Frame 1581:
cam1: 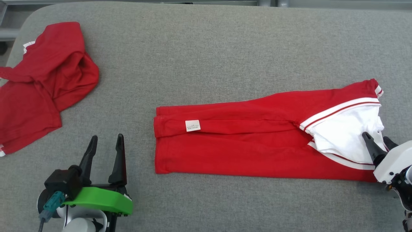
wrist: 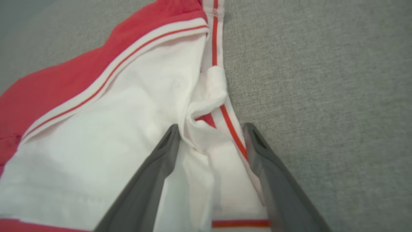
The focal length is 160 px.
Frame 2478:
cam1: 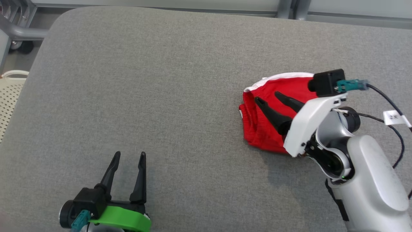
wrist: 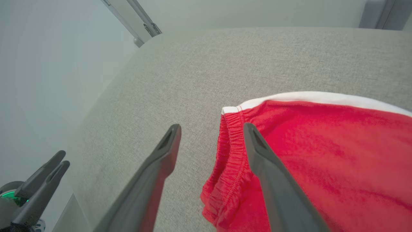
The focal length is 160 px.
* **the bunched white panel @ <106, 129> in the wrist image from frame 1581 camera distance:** 12.4 centimeters.
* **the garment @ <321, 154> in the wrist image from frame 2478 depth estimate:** 15.3 centimeters.
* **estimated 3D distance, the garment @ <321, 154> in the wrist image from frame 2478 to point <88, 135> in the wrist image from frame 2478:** 46.0 centimeters.
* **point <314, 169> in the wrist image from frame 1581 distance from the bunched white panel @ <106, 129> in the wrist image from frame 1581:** 14.5 centimeters.
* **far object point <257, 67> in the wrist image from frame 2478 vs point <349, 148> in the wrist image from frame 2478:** Point <257, 67> in the wrist image from frame 2478.
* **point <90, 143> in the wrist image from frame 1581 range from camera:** 12.5 centimeters.
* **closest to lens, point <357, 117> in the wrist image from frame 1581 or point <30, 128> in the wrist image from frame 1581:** Point <357, 117> in the wrist image from frame 1581.
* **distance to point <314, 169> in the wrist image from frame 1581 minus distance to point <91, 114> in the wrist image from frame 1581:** -4.9 centimeters.
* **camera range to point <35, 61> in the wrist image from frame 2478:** 49.4 centimeters.
